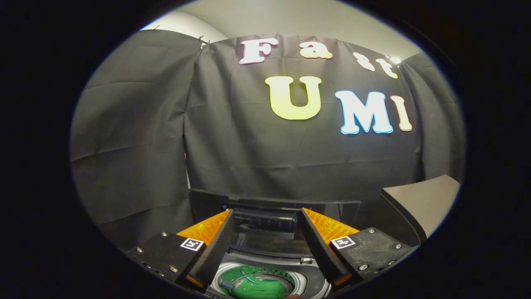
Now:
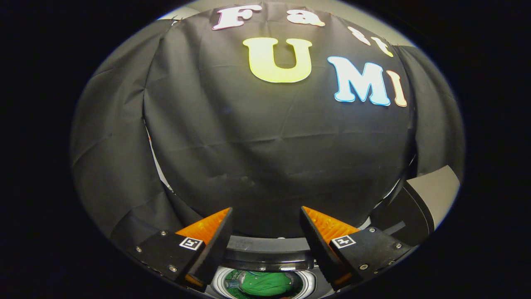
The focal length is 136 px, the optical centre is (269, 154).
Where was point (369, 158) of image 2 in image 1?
[374, 184]
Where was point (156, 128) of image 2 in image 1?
[192, 147]
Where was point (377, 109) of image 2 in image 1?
[380, 138]
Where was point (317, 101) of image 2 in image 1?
[325, 134]
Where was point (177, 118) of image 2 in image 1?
[212, 142]
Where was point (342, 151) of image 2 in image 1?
[347, 178]
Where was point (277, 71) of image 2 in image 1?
[292, 109]
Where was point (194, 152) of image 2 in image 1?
[222, 171]
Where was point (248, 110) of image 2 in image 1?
[268, 142]
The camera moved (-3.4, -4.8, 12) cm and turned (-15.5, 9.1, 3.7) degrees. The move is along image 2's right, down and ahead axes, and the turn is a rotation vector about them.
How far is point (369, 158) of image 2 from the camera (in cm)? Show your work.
Same point in image 1: (374, 184)
Lens distortion: too large to triangulate
Depth ≈ 63.1 cm
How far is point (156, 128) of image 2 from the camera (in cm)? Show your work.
Same point in image 1: (192, 147)
Lens distortion: too large to triangulate
Depth ≈ 40.2 cm
